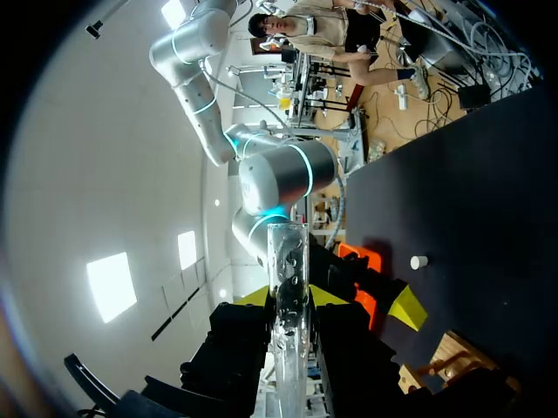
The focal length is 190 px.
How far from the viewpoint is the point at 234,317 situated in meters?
0.093

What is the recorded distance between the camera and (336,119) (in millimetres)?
2917

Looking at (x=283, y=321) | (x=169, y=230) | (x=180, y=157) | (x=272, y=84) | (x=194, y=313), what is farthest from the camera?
(x=272, y=84)

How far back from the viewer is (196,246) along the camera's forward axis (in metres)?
3.287

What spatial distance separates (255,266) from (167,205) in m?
3.433

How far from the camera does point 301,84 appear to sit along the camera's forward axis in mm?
1981

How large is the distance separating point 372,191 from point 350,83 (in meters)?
2.634

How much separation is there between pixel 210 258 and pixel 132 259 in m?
2.291

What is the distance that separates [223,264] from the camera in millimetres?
4652

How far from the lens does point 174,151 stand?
237.4 centimetres

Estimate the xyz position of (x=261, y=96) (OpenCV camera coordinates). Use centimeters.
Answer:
(-81.7, -376.2, 476.1)

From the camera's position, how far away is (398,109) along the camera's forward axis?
1175 mm

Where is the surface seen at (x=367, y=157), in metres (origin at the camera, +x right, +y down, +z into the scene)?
(0.873, -0.678, 1.843)

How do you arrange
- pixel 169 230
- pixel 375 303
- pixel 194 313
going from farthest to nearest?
pixel 194 313 → pixel 169 230 → pixel 375 303

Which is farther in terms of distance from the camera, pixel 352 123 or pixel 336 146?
pixel 336 146

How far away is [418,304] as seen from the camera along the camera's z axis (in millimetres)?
122

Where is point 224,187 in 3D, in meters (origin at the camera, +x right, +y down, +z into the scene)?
(-1.754, -0.843, 4.824)

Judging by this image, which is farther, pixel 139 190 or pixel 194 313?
pixel 194 313

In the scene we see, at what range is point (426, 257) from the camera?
243 millimetres

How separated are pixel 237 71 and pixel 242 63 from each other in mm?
366

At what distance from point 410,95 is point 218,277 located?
15.670 ft

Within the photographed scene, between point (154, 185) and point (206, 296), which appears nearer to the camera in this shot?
point (154, 185)

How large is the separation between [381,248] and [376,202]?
0.387 ft
